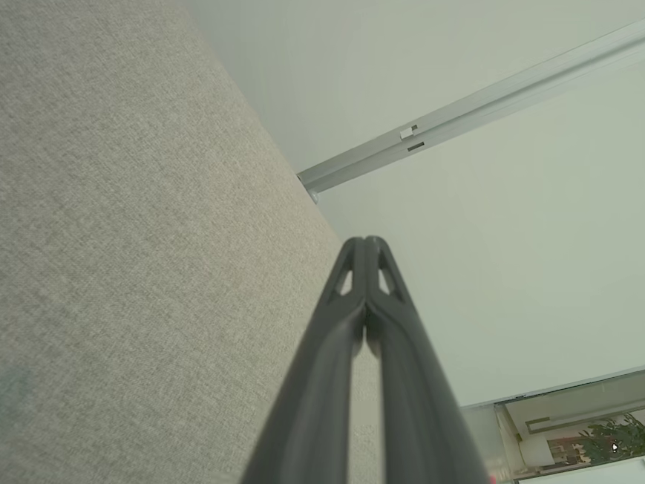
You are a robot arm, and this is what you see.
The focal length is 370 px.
The scene depth at the spot at pixel (153, 15) is 28.1cm.
The spot at pixel (226, 241) has a depth from the camera of 26.3cm.
Measured from the camera, the spot at pixel (224, 454) is 20.4cm away.
Looking through the camera, the spot at pixel (522, 165) is about 69.5cm away.
The spot at pixel (30, 400) is at a depth of 14.0cm.
